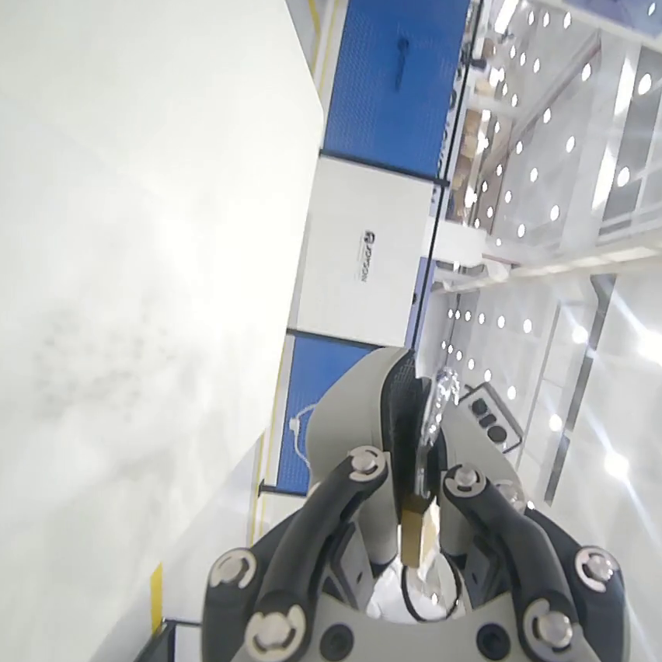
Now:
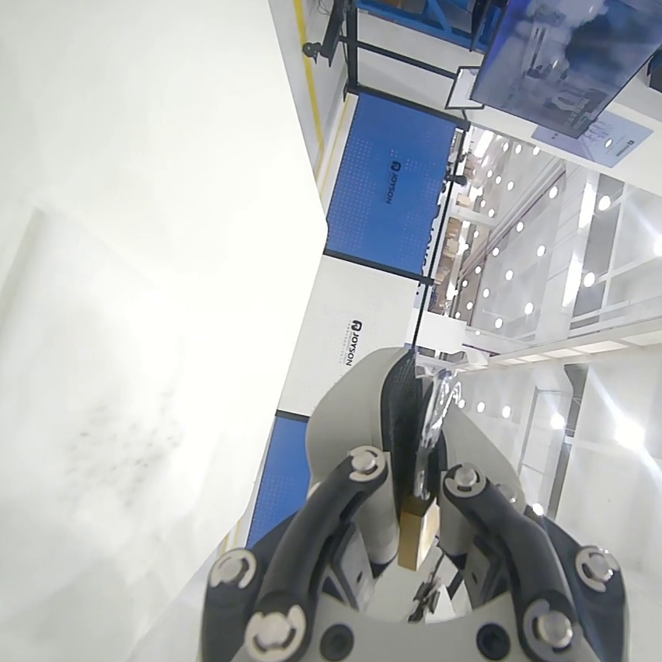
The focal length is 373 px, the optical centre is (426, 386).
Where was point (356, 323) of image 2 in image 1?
[368, 235]
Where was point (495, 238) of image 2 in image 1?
[519, 131]
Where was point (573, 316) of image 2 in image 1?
[603, 220]
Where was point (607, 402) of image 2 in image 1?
[629, 319]
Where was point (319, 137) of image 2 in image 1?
[314, 17]
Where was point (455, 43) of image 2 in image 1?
out of view
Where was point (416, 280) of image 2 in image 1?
[430, 183]
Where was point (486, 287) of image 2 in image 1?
[508, 190]
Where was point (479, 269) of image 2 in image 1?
[500, 169]
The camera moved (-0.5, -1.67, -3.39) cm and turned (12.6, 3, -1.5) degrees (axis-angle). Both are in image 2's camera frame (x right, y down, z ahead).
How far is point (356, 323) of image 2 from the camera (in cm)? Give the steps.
In image 1: (368, 235)
Lens distortion: small
Corrected for the turn = (368, 235) rotated by (-12.6, -3, 1.5) degrees = (355, 321)
Shift in y = 321 − 323 = -2 px, too small to triangulate
Depth ≈ 337.7 cm
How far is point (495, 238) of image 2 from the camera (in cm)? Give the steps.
In image 1: (519, 131)
Lens distortion: small
Corrected for the turn = (519, 131) rotated by (-12.6, -3, 1.5) degrees = (494, 241)
Shift in y = 241 − 238 = 3 px, too small to triangulate
Depth ≈ 917.7 cm
